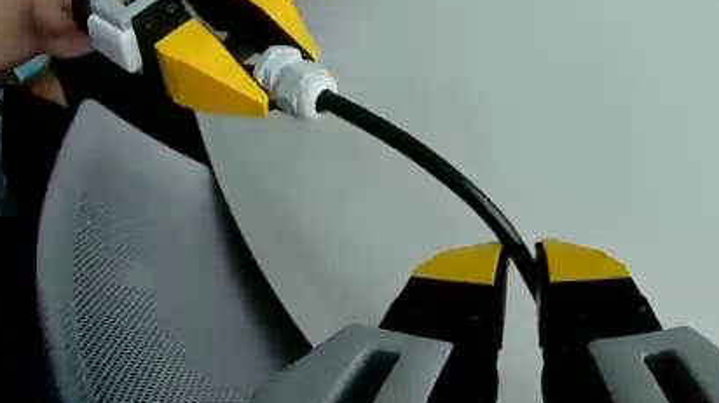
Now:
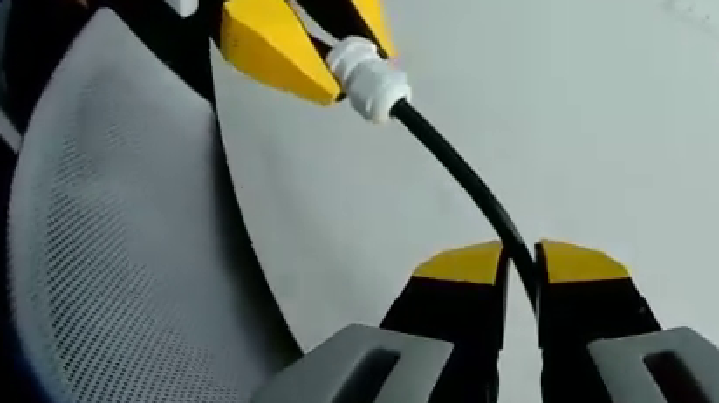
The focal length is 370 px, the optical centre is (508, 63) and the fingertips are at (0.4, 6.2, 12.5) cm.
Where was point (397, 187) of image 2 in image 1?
[385, 194]
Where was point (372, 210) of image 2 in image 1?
[366, 220]
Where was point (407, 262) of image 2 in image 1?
[410, 262]
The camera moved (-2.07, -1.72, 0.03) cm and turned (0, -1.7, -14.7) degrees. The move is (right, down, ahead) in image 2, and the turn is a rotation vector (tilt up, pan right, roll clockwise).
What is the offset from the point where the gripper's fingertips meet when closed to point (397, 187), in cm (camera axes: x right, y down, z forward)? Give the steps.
In image 1: (385, 194)
Lens distortion: too large to triangulate
Depth ~ 25.8 cm
Right of the camera ~ -8.4 cm
Down from the camera ~ 9.3 cm
Offset = (right, down, depth) - fingertips = (-8.4, 9.3, 25.8) - (0.4, 6.2, 12.5) = (-8.8, 3.1, 13.3) cm
Between the fingers? no
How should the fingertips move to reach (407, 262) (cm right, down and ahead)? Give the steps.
In image 1: (410, 262)
Lens distortion: too large to triangulate
Depth ~ 21.2 cm
Right of the camera ~ -6.7 cm
Down from the camera ~ 13.1 cm
Offset = (right, down, depth) - fingertips = (-6.7, 13.1, 21.2) - (0.4, 6.2, 12.5) = (-7.1, 6.9, 8.7) cm
Between the fingers? no
